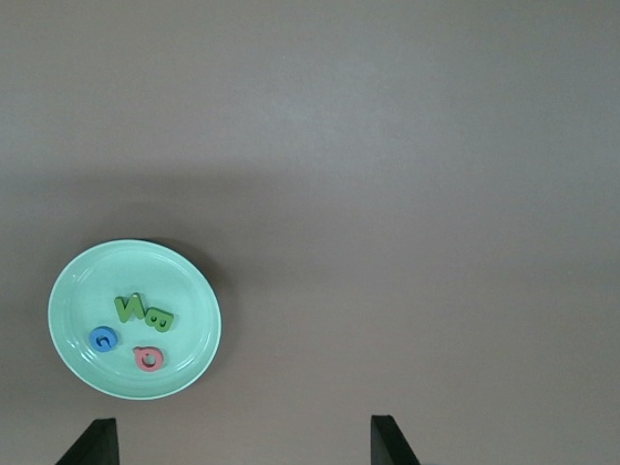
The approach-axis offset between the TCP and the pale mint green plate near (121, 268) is 34 centimetres.
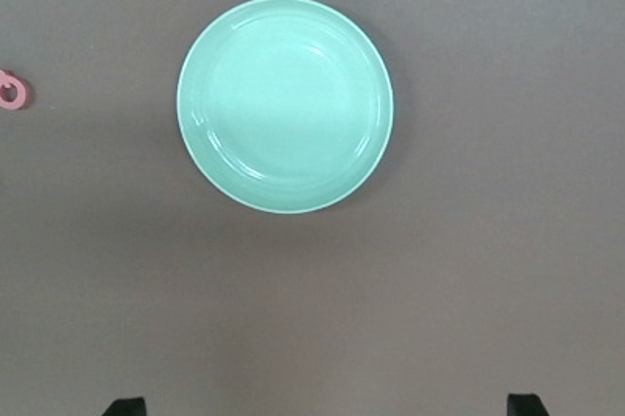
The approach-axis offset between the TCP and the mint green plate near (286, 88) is 42 centimetres.
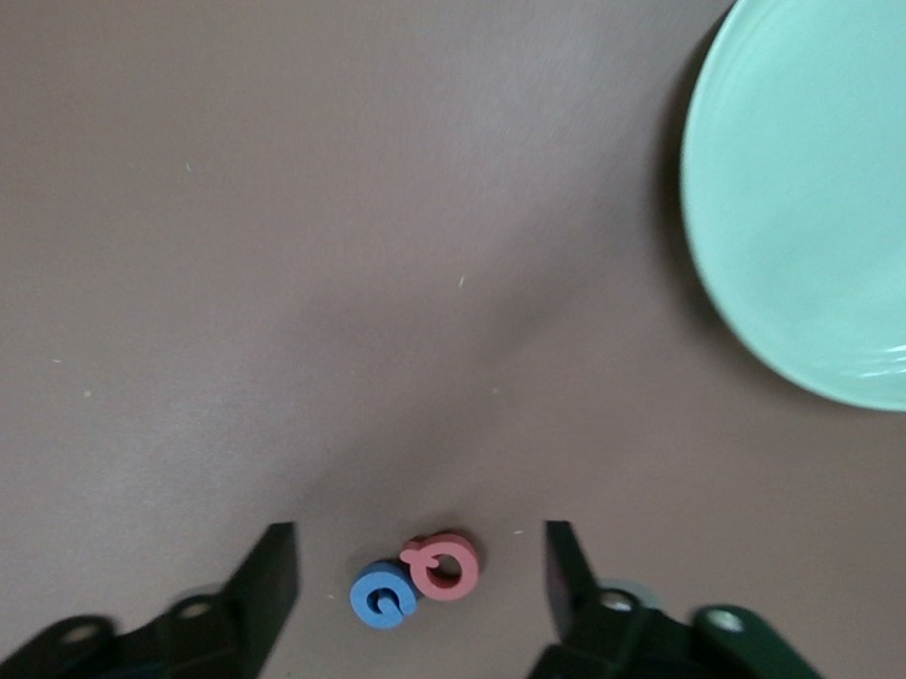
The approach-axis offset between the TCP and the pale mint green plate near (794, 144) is 7 centimetres.
